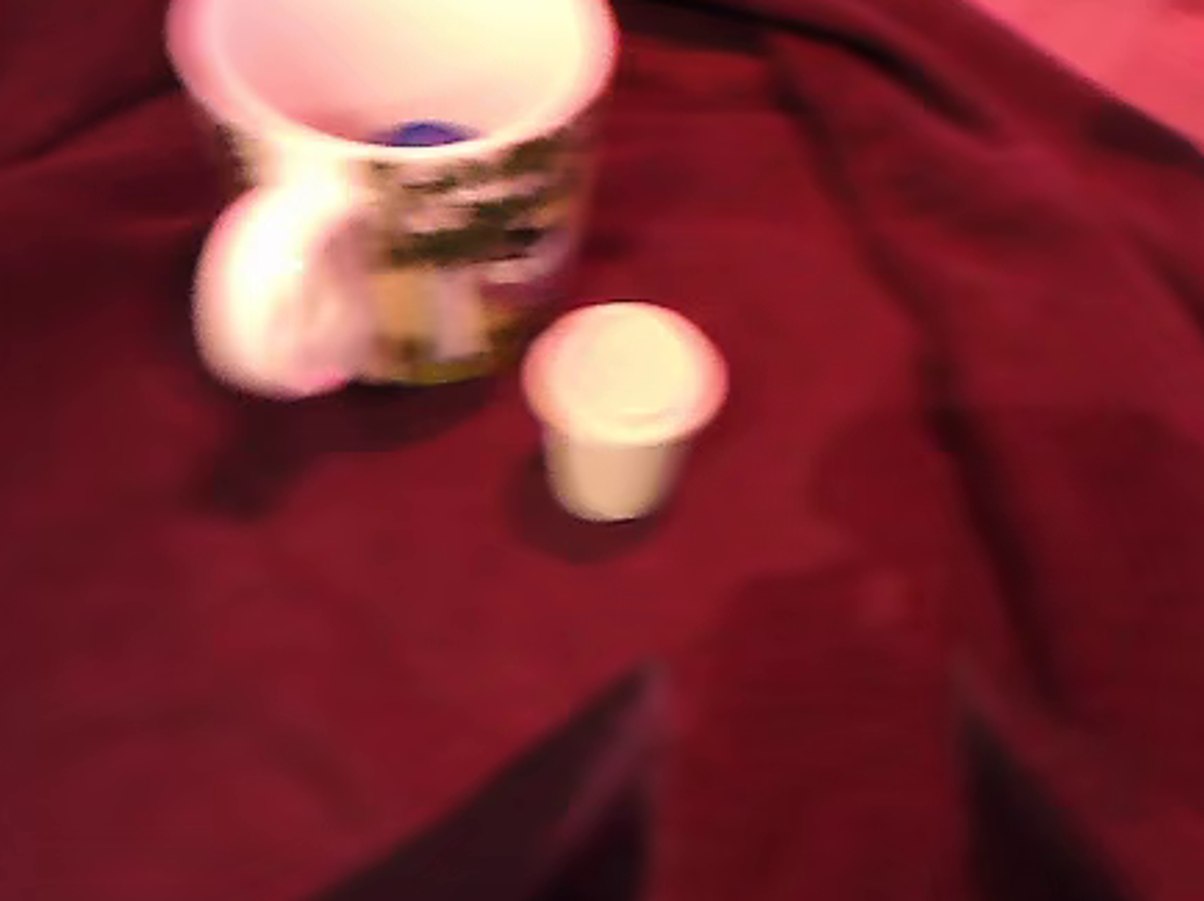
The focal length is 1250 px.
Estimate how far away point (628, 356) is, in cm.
26.5
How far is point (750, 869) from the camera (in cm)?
23.8
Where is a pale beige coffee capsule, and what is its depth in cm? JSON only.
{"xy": [625, 378], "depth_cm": 26.1}
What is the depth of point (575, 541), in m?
0.280
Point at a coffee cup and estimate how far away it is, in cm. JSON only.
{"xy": [392, 67], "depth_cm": 30.6}
